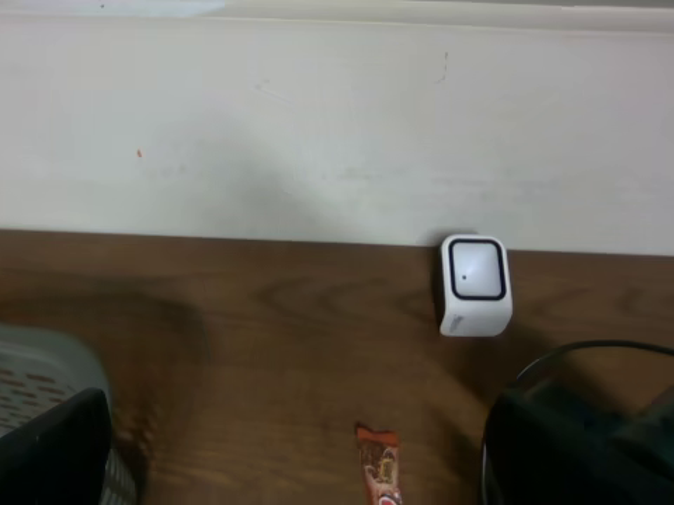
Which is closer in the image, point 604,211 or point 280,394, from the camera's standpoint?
point 280,394

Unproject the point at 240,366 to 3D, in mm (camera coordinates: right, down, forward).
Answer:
(-128, 152, 595)

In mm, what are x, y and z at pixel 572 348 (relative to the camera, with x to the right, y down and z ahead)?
(320, 132, 652)

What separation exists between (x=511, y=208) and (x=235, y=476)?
51.1cm

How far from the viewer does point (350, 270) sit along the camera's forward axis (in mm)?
702

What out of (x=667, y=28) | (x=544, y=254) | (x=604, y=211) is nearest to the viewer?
(x=667, y=28)

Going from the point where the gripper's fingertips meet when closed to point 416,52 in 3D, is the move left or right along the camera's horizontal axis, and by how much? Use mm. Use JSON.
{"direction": "right", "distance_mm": 89}

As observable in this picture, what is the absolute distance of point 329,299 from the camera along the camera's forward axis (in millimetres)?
668

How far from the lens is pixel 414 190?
639 mm

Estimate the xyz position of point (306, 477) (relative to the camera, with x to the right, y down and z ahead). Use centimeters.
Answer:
(-3.6, 26.1, 52.4)

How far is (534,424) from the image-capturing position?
0.263 ft

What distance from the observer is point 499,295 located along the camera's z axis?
2.020 ft

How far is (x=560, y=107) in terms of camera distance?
53.5cm

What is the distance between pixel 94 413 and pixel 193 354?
54.4 centimetres

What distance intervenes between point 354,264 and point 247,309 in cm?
17.8

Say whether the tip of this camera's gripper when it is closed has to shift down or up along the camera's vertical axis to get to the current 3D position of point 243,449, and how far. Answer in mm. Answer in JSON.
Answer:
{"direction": "down", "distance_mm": 202}

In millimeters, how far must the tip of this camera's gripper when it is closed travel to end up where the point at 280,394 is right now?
510

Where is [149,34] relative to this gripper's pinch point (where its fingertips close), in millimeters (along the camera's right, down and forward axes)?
(-181, -256, 352)

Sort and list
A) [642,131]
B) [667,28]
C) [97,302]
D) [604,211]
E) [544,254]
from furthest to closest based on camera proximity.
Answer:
1. [544,254]
2. [604,211]
3. [97,302]
4. [642,131]
5. [667,28]

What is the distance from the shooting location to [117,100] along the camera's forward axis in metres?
0.509

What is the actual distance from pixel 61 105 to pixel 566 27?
55.0cm

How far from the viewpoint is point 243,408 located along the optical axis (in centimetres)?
56.3

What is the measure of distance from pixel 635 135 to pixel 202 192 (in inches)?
21.64

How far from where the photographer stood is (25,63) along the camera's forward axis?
468 millimetres

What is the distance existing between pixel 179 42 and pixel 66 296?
408 mm

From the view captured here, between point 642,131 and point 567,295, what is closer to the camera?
point 642,131

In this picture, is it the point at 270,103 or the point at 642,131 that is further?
the point at 642,131
